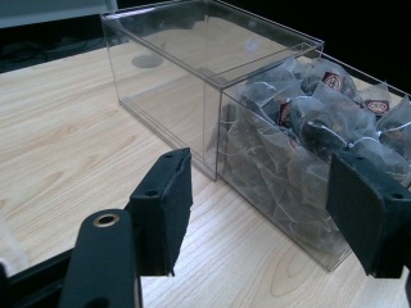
Please give distance of the spot at [265, 225] from the spot at [24, 12]. [centimetres] 173.3 cm
Which of these is closer to the viewer: the spot at [345, 134] or the spot at [210, 59]? the spot at [345, 134]
If you measured straight from the spot at [210, 59] to the spot at [266, 274] with a ruler, what would you get? [centimetres] 32.5 cm
I want to know how far the spot at [265, 225] is from the camera. [centimetres] 25.1 cm
